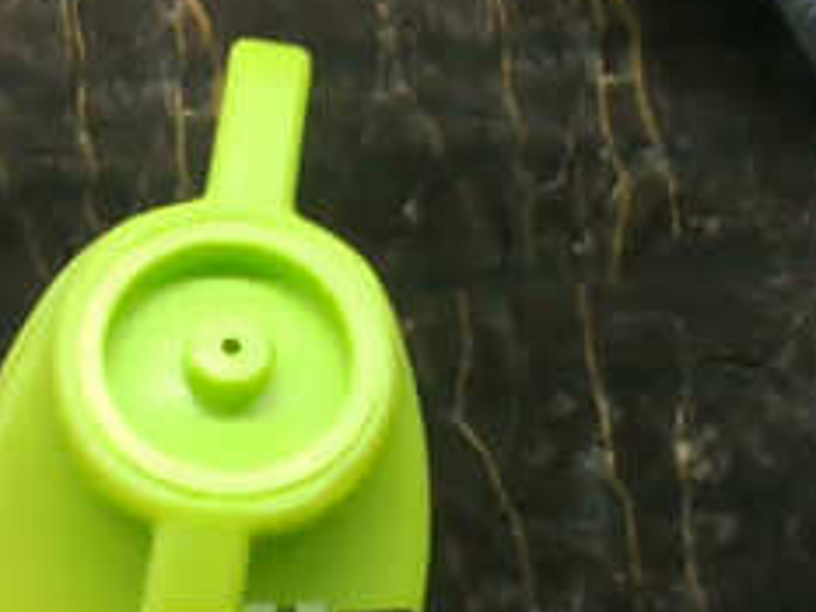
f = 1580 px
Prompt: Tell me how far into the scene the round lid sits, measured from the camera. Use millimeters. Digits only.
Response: 350

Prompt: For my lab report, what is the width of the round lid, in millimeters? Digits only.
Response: 74

